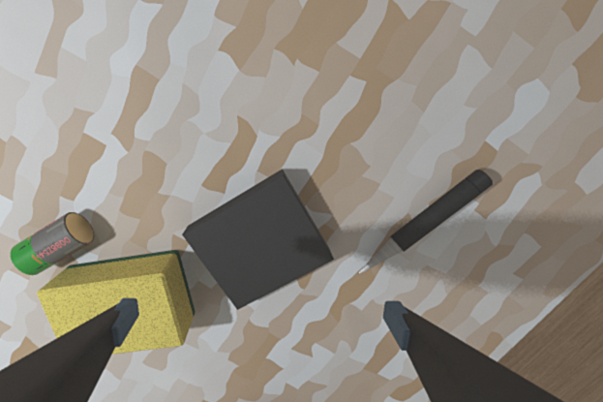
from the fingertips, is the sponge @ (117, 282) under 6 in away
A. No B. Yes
B.
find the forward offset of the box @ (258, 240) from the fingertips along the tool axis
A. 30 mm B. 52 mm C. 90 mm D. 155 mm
C.
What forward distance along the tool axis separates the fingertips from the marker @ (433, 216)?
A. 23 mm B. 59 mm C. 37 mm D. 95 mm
D.
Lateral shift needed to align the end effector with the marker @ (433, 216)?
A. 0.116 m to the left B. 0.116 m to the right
B.
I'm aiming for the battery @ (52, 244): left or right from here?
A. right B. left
B.
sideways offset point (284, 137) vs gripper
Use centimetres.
1.5 cm to the right
